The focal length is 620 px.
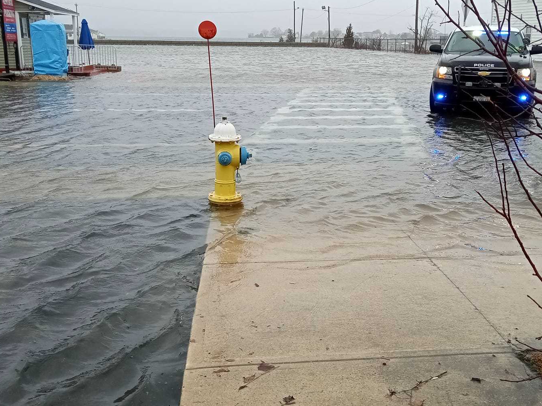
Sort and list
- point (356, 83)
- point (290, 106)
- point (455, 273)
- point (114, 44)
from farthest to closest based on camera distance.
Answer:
point (114, 44), point (356, 83), point (290, 106), point (455, 273)

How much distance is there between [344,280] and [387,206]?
7.45 feet

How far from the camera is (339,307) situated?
3.96 m

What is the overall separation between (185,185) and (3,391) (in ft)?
14.7

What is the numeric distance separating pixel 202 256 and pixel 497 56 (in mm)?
3566

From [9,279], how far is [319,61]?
35086mm

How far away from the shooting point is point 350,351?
11.1ft

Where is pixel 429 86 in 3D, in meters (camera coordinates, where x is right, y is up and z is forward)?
(5.55, 4.08, 21.15)

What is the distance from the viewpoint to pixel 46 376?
11.5 feet

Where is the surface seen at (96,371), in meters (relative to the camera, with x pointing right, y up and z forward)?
(-0.96, -0.93, 3.51)

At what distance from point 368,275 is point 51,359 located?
7.13 ft

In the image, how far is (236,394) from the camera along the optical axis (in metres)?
3.03

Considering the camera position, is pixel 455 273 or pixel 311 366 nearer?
pixel 311 366

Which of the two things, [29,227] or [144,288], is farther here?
[29,227]

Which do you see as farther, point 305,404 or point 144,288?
point 144,288

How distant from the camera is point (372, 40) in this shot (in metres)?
70.2

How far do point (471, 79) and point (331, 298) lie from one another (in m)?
9.10

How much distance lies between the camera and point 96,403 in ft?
10.5

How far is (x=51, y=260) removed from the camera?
206 inches

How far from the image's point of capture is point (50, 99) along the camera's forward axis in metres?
17.6

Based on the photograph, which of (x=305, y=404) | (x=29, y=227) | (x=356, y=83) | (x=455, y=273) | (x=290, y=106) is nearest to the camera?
(x=305, y=404)

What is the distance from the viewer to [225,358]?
3.38m

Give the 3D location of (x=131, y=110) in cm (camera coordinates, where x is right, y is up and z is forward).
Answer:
(-336, 224, 1504)
